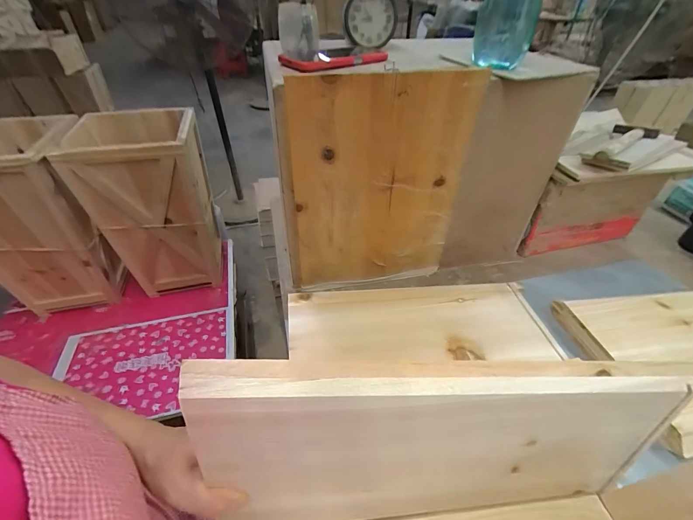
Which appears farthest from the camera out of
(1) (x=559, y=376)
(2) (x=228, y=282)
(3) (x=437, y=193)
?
(2) (x=228, y=282)

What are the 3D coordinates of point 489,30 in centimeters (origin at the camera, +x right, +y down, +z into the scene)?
(19.8, -31.8, 44.8)

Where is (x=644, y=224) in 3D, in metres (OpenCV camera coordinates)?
(0.737, -0.087, 0.799)

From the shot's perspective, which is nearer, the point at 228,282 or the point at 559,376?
the point at 559,376

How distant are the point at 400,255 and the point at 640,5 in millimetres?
1591

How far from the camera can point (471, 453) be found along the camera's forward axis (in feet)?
0.986

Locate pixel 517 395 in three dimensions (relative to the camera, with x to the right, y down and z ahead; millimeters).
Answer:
(138, 109, 261)

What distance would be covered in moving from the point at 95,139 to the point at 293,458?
87.1 centimetres

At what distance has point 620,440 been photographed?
1.030 ft

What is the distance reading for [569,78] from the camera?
467 millimetres

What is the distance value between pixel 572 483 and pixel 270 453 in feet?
1.087

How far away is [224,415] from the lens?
236 mm

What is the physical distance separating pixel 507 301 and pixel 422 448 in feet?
1.251

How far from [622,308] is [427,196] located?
0.383m

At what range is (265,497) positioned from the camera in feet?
0.987

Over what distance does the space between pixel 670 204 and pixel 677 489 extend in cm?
87.9

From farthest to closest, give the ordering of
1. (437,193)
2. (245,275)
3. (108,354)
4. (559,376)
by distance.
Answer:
(245,275) > (108,354) > (437,193) > (559,376)

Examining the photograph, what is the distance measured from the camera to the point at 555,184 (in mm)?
606

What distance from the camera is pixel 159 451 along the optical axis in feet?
0.954

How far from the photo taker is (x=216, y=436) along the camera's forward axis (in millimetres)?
247

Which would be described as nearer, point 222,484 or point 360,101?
point 222,484

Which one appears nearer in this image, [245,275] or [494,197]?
[494,197]

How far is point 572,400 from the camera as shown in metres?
0.271
